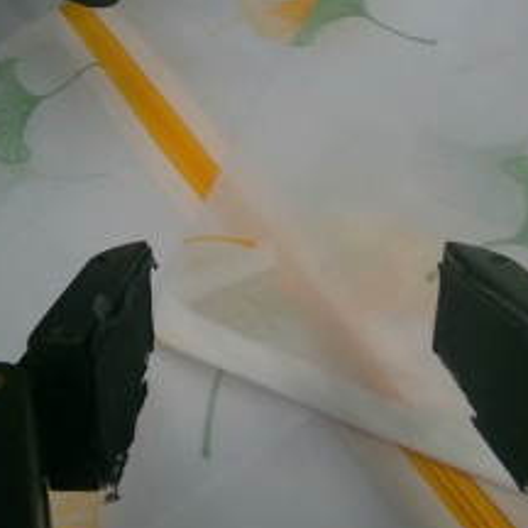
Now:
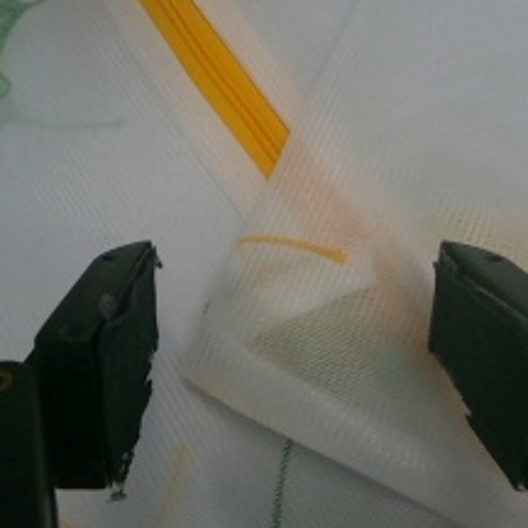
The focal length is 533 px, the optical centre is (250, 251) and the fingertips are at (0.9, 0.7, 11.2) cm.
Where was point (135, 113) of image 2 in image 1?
[116, 166]
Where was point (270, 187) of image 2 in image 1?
[205, 205]
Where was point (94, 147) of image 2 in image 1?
[88, 191]
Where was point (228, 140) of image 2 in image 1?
[178, 178]
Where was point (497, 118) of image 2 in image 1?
[364, 152]
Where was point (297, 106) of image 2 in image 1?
[224, 152]
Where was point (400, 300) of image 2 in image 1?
[294, 276]
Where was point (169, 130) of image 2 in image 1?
[140, 176]
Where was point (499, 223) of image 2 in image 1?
[364, 221]
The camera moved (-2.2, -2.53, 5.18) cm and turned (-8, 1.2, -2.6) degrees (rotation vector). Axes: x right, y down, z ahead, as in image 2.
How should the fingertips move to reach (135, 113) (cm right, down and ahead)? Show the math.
Same point in image 1: (116, 166)
Lens distortion: small
Without the rotation = (116, 166) rotated by (8, -1.2, 2.6) degrees = (105, 80)
Shift in y = 80 - 113 = -33 px
Pixels from centre = 80 - 251 = -171 px
Depth = (focal length · move down - pixels from centre · move ahead) / shift = (533 · (-2.53) - (-171) · 5.18) / (-33) = (-1348.49 - (-885.78)) / (-33) = -462.71 / (-33) = 14.0 cm
Right of the camera = (x - centre x) · depth / focal length = (135 - 250) · 14.0 / 533 = -3.0 cm
Down from the camera = (y - centre y) · depth / focal length = (113 - 251) · 14.0 / 533 = -3.6 cm
From the fingertips = (right, down, depth) - fingertips = (-3.0, -3.6, 14.0) - (0.9, 0.7, 11.2) = (-3.9, -4.3, 2.8) cm
Is that point where the fingertips would close? no
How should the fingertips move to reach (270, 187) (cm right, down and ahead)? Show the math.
Same point in image 1: (205, 205)
Lens distortion: small
Without the rotation = (205, 205) rotated by (8, -1.2, 2.6) degrees = (196, 126)
Shift in x = 196 - 270 = -74 px
Pixels from centre = 196 - 250 = -54 px
Depth = (focal length · move right - pixels from centre · move ahead) / shift = (533 · (-2.2) - (-54) · 5.18) / (-74) = (-1172.6 - (-279.72)) / (-74) = -892.88 / (-74) = 12.1 cm
Right of the camera = (x - centre x) · depth / focal length = (270 - 250) · 12.1 / 533 = 0.5 cm
Down from the camera = (y - centre y) · depth / focal length = (187 - 251) · 12.1 / 533 = -1.5 cm
From the fingertips = (right, down, depth) - fingertips = (0.5, -1.5, 12.1) - (0.9, 0.7, 11.2) = (-0.4, -2.2, 0.9) cm
Is that point where the fingertips would close? maybe
